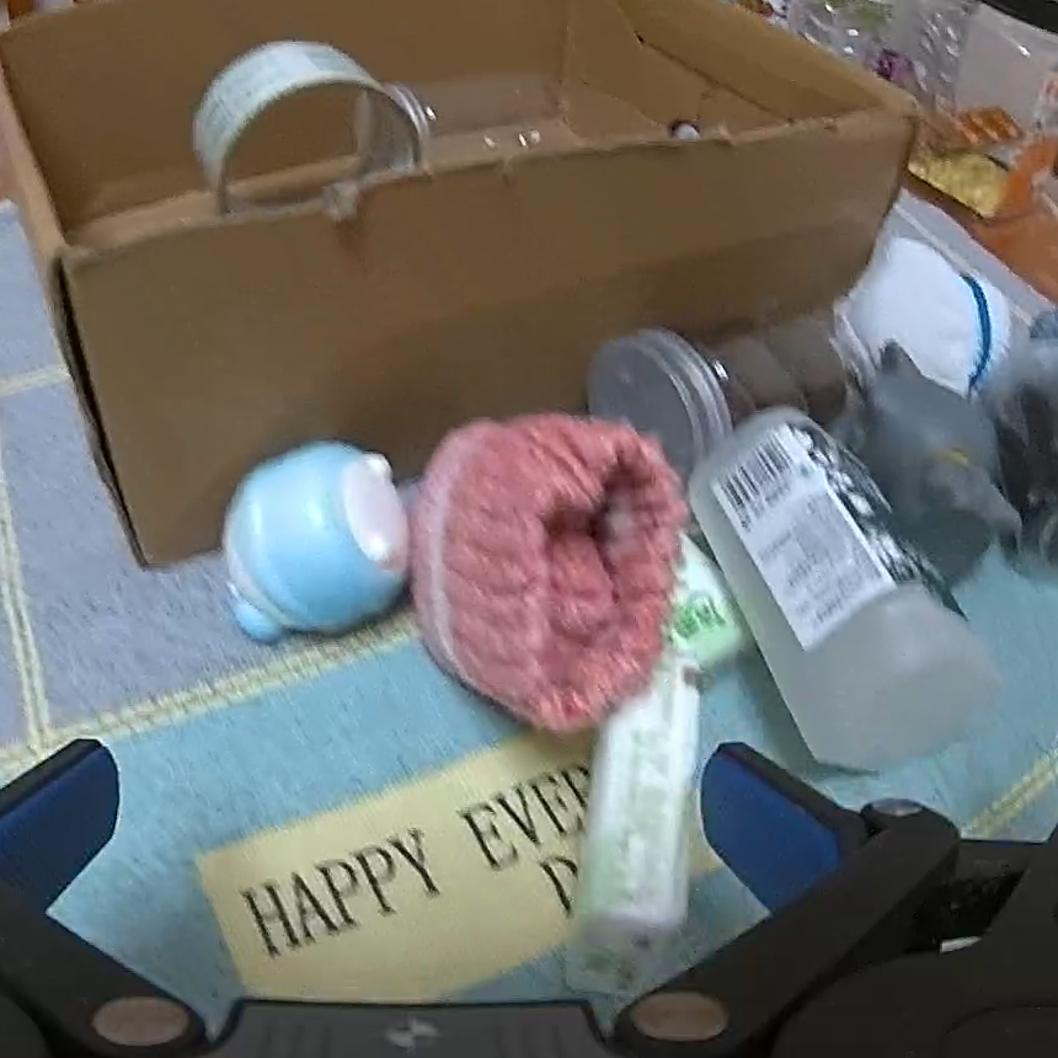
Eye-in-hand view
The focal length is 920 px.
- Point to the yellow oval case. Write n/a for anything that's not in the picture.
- n/a
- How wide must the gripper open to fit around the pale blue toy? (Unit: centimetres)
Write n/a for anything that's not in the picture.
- Looks like 4.6 centimetres.
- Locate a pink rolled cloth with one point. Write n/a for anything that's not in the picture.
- (550, 567)
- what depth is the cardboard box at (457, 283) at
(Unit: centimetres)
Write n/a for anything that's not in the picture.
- Roughly 22.1 centimetres.
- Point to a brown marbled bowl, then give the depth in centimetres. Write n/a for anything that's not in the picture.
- n/a
